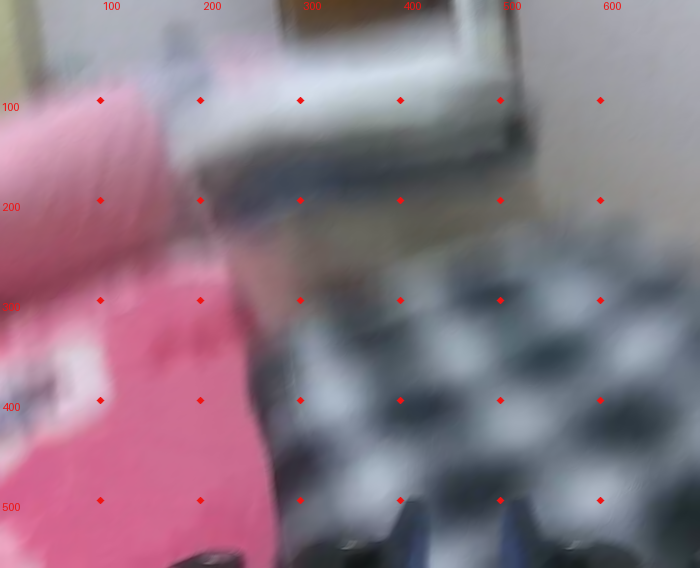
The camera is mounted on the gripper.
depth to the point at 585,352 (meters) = 0.259
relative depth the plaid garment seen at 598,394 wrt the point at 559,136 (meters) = -1.647
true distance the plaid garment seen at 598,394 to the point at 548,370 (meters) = 0.030
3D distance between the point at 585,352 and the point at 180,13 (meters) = 2.659
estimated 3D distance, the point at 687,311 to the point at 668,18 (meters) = 1.361
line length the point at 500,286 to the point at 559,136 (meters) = 1.726
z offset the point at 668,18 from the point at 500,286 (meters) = 0.940
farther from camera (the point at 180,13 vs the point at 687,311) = point at 180,13
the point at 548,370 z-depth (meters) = 0.258
